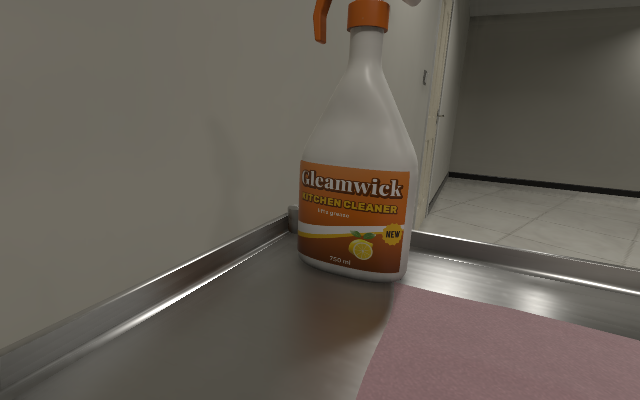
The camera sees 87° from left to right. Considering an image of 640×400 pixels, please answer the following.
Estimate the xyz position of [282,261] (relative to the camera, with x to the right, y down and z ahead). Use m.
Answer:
(-0.036, 0.060, 0.330)

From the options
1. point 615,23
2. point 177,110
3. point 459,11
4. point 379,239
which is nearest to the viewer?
point 379,239

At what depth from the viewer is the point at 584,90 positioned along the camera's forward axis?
5027 mm

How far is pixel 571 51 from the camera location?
4.996 meters

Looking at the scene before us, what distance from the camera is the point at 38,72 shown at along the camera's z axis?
0.296 metres

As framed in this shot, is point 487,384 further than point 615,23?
No

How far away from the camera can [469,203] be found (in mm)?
4199

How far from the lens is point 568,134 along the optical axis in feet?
17.111

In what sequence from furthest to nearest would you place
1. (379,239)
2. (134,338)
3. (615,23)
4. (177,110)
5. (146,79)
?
(615,23) > (177,110) > (146,79) > (379,239) > (134,338)

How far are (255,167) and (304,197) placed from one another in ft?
1.088

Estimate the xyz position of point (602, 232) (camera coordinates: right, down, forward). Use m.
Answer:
(2.741, 0.315, 3.297)

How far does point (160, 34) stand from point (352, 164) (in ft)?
0.980

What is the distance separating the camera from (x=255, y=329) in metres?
0.226

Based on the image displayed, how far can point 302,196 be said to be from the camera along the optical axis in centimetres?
30.8

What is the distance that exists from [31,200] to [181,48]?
244 mm

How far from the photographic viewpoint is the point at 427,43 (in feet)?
6.915

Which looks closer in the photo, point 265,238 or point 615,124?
point 265,238

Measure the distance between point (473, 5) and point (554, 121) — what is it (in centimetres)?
215.7

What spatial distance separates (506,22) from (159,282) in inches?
254.65

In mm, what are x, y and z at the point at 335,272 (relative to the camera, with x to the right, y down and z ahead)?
(14, 64, 302)

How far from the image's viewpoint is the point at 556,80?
5.140m
